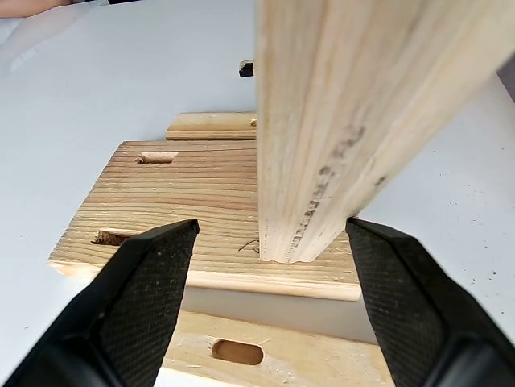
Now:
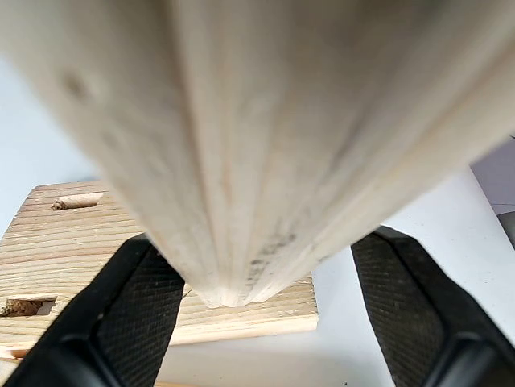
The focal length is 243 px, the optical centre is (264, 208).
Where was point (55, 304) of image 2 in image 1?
hidden
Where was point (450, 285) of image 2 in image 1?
on the gripper
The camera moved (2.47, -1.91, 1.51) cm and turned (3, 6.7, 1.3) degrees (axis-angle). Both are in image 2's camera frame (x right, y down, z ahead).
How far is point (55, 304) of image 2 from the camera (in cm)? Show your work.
In image 1: hidden, so can't triangulate
Depth: about 15.0 cm
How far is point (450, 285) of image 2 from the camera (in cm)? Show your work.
In image 1: it moves with the camera, so can't triangulate
Depth: about 5.7 cm
